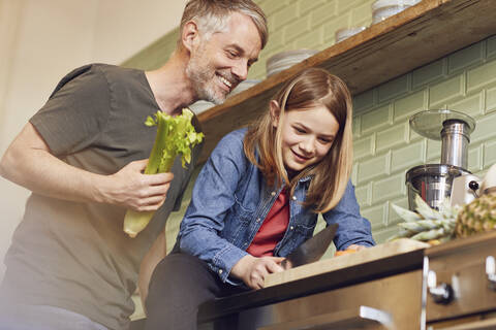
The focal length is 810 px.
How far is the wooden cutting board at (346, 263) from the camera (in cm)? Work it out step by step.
Edge pixels: (263, 284), (426, 243)
True size ≈ 34.1 cm
Size in the image = √((426 - 263)² + (284 - 243)²) = 168 px
Distance from the camera = focal length × true size / size in the image = 810 × 34.1 / 168 = 164.4 cm
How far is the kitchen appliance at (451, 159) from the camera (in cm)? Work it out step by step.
Edge pixels: (442, 109), (436, 208)
True size ≈ 28.6 cm
Size in the image = √((442 - 436)² + (208 - 109)²) = 99 px
Distance from the camera = focal length × true size / size in the image = 810 × 28.6 / 99 = 234.0 cm
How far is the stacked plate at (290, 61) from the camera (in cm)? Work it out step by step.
Edge pixels: (265, 73), (317, 51)
True size ≈ 21.4 cm
Size in the image = √((317 - 265)² + (73 - 51)²) = 56 px
Distance from the camera = focal length × true size / size in the image = 810 × 21.4 / 56 = 309.5 cm
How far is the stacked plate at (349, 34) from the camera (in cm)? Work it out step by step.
Edge pixels: (334, 39), (366, 27)
True size ≈ 11.9 cm
Size in the image = √((366 - 334)² + (39 - 27)²) = 34 px
Distance from the camera = focal length × true size / size in the image = 810 × 11.9 / 34 = 283.5 cm
